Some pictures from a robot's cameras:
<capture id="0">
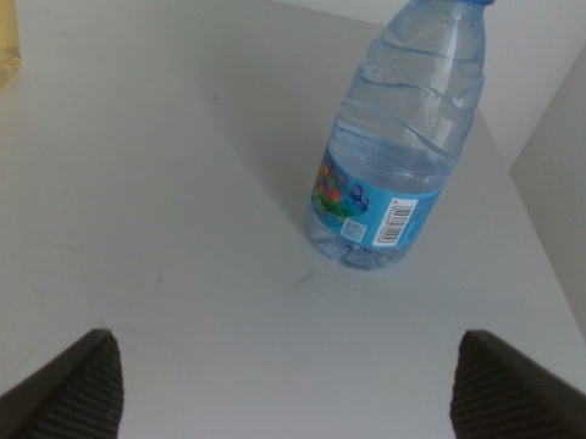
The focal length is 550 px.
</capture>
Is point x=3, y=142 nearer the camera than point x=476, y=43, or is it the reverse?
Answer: point x=476, y=43
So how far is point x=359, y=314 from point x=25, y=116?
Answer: ~9.5 inches
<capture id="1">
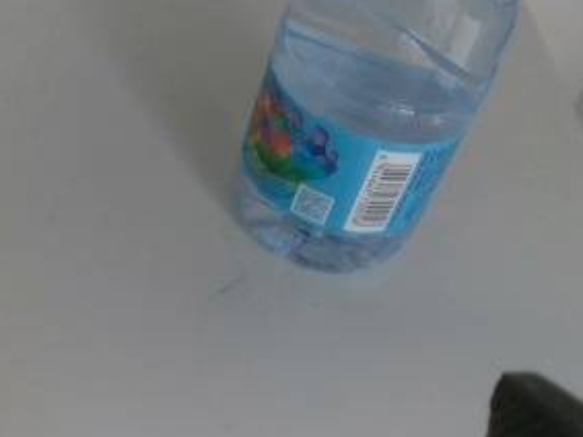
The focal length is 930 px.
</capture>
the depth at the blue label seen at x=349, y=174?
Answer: ~11.0 inches
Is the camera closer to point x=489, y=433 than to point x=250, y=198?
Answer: yes
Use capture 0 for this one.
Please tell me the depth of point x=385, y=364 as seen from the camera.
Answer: ~10.6 inches
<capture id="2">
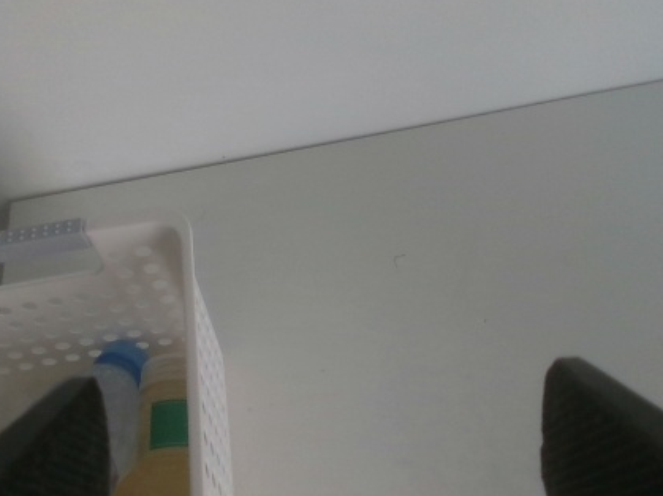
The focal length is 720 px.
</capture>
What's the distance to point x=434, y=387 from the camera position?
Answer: ~18.1 inches
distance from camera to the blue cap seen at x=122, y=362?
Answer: ~18.2 inches
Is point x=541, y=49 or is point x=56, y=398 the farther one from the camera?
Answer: point x=541, y=49
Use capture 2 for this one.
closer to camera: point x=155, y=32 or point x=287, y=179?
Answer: point x=155, y=32
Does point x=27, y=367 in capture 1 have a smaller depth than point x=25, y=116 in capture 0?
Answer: yes
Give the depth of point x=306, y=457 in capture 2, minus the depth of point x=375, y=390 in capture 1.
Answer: 6.1 inches
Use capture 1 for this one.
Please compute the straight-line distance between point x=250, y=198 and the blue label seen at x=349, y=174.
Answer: ~1.6 inches
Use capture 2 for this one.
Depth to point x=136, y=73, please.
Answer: ~19.2 inches
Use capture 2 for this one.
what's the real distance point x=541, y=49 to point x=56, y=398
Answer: ~19.7 inches
